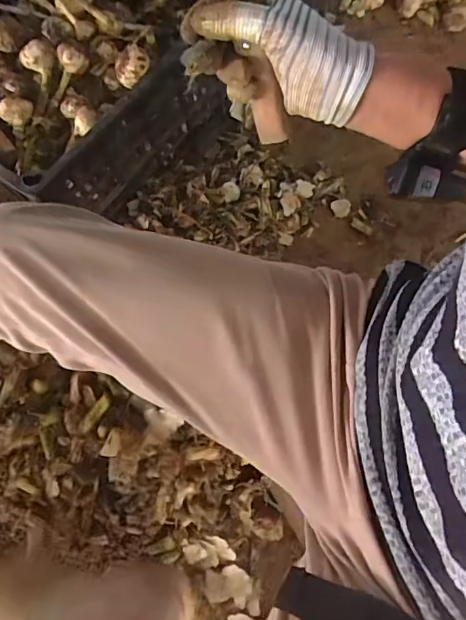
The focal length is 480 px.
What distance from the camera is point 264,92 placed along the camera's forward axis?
370 millimetres

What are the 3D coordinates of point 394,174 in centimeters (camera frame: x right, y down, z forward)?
(13.6, -11.5, 39.1)

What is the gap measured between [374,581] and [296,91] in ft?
1.16

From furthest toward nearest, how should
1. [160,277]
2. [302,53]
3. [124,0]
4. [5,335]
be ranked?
1. [124,0]
2. [5,335]
3. [160,277]
4. [302,53]

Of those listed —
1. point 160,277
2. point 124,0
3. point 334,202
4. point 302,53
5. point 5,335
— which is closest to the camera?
point 302,53

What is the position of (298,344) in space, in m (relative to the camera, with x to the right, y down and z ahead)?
(0.055, 0.027, 0.398)

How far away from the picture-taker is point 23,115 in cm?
57.4

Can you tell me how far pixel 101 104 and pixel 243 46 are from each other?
0.32m

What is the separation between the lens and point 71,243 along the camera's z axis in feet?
1.28

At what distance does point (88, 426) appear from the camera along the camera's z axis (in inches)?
24.35

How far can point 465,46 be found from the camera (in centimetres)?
90.1

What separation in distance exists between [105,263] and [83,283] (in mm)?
24

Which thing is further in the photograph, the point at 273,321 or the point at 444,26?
the point at 444,26

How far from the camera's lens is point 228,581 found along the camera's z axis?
2.085 ft

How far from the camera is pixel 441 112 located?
358mm

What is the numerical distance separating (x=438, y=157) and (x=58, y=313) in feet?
1.12

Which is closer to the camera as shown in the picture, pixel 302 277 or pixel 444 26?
pixel 302 277

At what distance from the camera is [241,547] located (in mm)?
647

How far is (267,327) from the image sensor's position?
39.5cm

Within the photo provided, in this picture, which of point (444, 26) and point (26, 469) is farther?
point (444, 26)

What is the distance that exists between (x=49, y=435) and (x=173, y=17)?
58.7cm

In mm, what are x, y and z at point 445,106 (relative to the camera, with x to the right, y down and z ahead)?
(165, -159, 358)

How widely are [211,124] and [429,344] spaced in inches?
24.54
